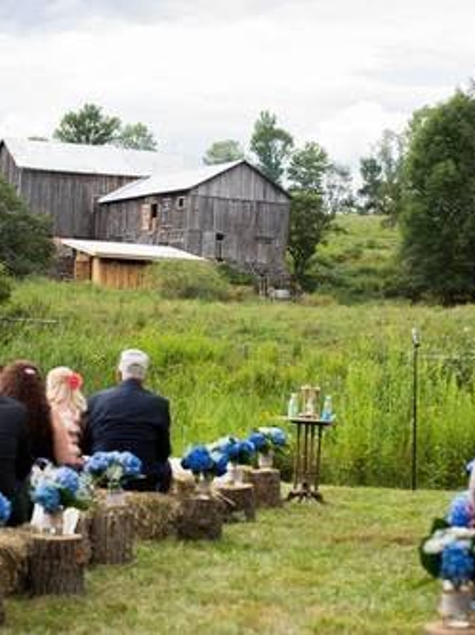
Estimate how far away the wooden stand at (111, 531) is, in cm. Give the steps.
Endpoints: (111, 505), (111, 564)
Actual size ≈ 39.6 cm
Apparent size = 564 - 505 = 59 px
Focal length ≈ 1250 px
Depth = focal length × actual size / apparent size = 1250 × 39.6 / 59 = 839.0 cm
